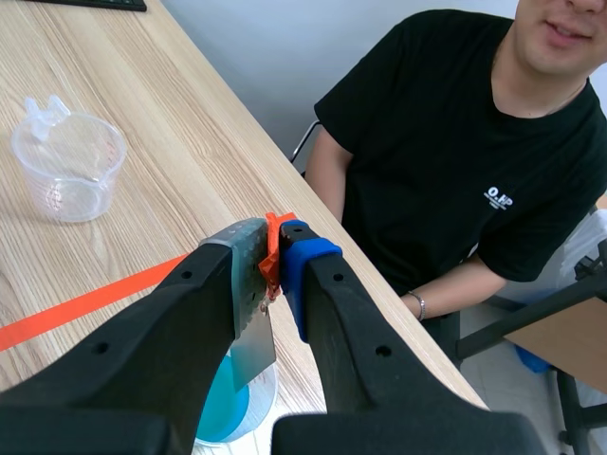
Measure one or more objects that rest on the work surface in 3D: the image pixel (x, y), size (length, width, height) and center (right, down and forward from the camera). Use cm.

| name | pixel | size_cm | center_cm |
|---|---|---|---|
| clear plastic cup | [71, 163] | [10.0, 9.0, 8.6] | [-24.1, -6.3, 39.1] |

